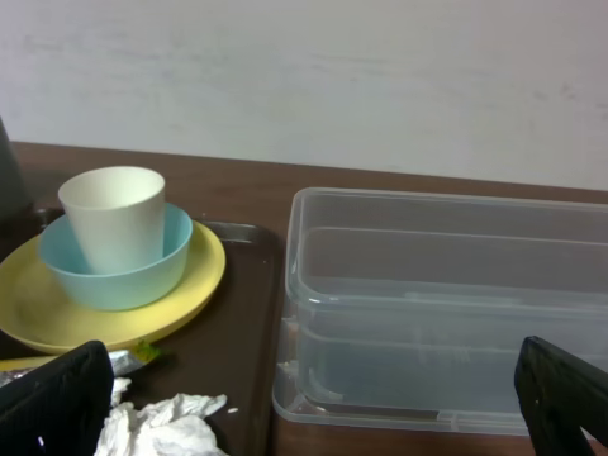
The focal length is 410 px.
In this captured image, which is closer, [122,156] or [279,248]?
[279,248]

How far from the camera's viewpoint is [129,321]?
0.316 m

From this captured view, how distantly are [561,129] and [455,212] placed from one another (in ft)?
1.108

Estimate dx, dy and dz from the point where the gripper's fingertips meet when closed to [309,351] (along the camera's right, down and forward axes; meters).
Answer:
(0.003, 0.038, 0.146)

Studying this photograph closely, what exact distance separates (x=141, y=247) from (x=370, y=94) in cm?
36.4

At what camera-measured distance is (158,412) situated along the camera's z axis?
23.6 cm

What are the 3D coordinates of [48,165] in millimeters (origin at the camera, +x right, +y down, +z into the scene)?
(-346, -85, 553)

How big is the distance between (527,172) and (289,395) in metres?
0.490

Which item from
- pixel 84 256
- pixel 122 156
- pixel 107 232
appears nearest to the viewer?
pixel 107 232

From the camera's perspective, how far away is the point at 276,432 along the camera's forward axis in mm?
249

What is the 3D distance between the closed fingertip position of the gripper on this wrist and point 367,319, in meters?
0.128

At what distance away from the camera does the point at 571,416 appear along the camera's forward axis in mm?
77

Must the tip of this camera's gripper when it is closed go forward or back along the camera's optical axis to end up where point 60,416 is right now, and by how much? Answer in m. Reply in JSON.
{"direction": "back", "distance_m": 0.017}

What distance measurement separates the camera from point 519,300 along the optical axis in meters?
0.372

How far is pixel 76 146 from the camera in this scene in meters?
0.613

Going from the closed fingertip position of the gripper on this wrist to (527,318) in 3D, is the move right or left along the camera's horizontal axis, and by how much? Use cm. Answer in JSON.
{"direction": "right", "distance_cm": 11.8}

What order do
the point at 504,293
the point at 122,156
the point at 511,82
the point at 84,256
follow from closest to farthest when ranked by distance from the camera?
the point at 84,256 < the point at 504,293 < the point at 511,82 < the point at 122,156

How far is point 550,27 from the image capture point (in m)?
0.484

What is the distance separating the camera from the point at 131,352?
24.5 centimetres

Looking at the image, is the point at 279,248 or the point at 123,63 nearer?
the point at 279,248

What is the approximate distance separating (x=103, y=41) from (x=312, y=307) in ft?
1.664

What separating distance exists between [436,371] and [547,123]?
0.448 meters

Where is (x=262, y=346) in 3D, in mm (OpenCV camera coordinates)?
(-31, 88, 306)

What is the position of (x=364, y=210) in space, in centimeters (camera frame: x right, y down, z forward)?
(4.7, -1.3, 32.4)

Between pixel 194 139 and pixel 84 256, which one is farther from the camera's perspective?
pixel 194 139

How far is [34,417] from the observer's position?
71 mm

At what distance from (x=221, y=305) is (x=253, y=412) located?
0.337 ft
